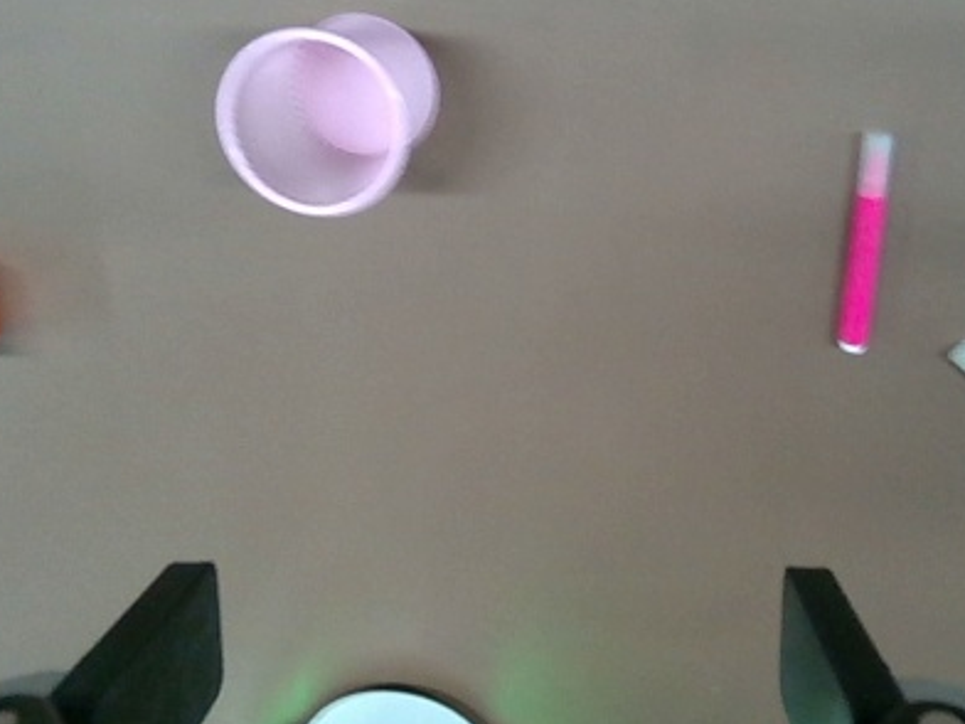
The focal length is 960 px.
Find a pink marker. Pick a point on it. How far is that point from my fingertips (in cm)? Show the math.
Where the fingertips would meet: pixel (500, 627), depth ~ 16.4 cm
Pink marker: pixel (867, 217), depth ~ 54.1 cm
Ahead = object depth - fingertip depth = 54.1 - 16.4 = 37.7 cm
Right of the fingertips ~ 18.5 cm
Down from the fingertips ~ -9.0 cm
Straight-line distance = sqrt(ahead**2 + right**2 + down**2) = sqrt(37.7**2 + 18.5**2 + (-9.0)**2) = 42.9 cm
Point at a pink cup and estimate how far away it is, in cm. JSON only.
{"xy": [326, 107], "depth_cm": 54.4}
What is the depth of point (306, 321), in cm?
59.8
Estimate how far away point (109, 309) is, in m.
0.603
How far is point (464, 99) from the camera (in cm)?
54.2
